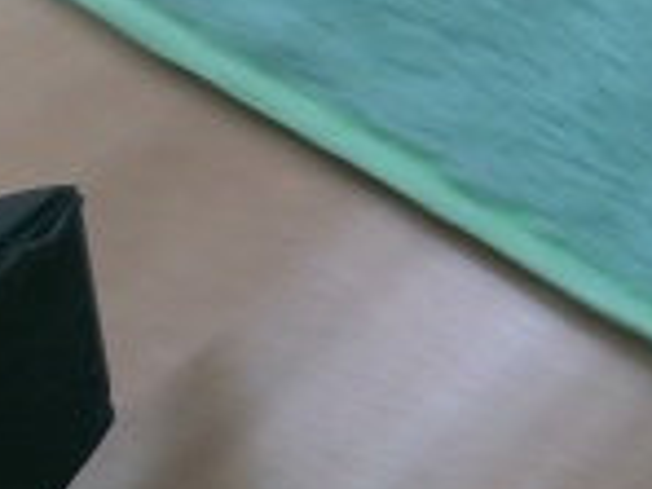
What's the range from the camera to pixel (x=345, y=411)?
Answer:
112 mm.
Which is more close to camera, pixel (x=160, y=284) or pixel (x=77, y=288)?
Answer:
Pixel (x=77, y=288).
Estimate depth: pixel (x=583, y=319).
Answer:
111 mm.
